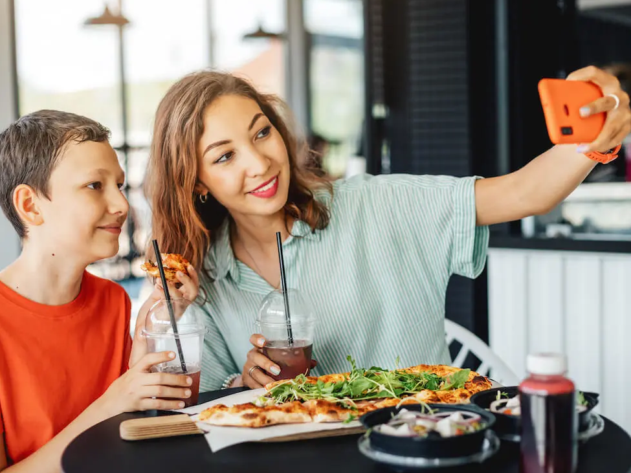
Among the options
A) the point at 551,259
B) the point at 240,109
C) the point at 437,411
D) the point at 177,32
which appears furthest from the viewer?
the point at 177,32

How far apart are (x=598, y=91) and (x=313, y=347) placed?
0.83 meters

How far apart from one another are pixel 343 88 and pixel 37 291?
8.39 metres

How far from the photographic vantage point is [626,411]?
2712 mm

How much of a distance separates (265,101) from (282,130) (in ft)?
0.26

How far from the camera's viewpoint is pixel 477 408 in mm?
1122

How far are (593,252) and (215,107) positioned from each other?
5.14 ft

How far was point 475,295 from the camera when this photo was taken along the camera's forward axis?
125 inches

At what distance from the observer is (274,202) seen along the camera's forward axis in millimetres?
1735

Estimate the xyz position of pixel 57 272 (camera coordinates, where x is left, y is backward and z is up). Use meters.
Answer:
(0.47, -1.52, -0.07)

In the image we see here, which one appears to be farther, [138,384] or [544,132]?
[544,132]

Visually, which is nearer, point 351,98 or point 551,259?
point 551,259

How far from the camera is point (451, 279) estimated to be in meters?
3.18

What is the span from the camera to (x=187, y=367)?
141 centimetres

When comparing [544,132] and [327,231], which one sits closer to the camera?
[327,231]

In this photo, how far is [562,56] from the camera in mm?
3269

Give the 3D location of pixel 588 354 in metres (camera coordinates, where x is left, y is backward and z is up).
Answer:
(-0.92, -2.81, -0.40)

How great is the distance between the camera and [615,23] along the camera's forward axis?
7.65 m

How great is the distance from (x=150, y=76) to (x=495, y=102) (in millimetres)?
5111

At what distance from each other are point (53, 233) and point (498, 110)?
6.85 ft

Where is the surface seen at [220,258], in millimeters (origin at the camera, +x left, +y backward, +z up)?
(217, -1910, -50)

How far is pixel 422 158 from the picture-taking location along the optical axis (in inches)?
129

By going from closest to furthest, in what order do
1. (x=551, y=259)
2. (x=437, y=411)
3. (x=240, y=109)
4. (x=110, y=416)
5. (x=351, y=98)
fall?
(x=437, y=411) → (x=110, y=416) → (x=240, y=109) → (x=551, y=259) → (x=351, y=98)
